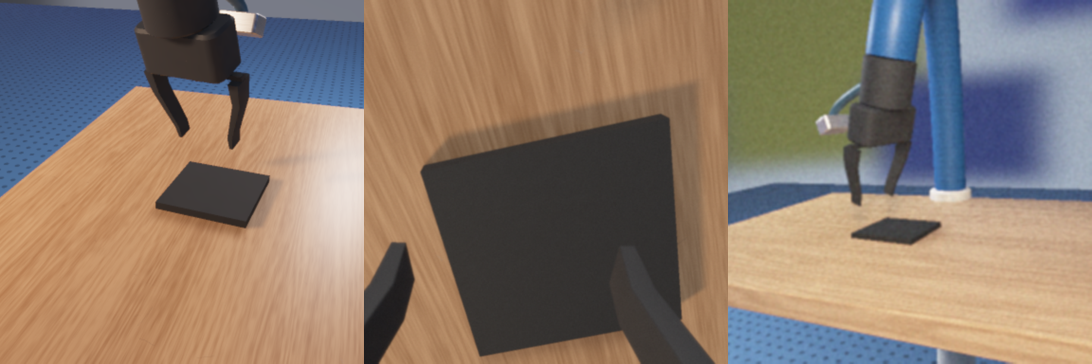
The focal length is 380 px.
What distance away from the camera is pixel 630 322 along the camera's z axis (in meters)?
0.110

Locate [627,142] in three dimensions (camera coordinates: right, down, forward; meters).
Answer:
(0.033, -0.016, 0.160)

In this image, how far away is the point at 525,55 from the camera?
0.151 metres

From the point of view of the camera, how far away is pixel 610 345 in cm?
21.2

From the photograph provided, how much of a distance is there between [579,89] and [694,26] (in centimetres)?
4.9

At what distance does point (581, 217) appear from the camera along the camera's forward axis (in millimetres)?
171

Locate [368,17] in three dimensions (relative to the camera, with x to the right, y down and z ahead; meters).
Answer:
(-0.068, -0.063, 0.139)

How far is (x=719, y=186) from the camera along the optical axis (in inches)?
7.21

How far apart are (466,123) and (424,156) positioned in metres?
0.024

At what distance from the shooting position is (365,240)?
0.172 m

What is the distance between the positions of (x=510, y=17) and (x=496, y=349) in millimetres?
157

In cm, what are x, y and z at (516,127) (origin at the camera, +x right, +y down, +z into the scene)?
(-1.3, -2.3, 16.2)

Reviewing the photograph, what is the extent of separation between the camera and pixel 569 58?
15.4cm

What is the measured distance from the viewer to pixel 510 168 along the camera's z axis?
0.520ft

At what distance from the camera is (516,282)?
0.589 feet
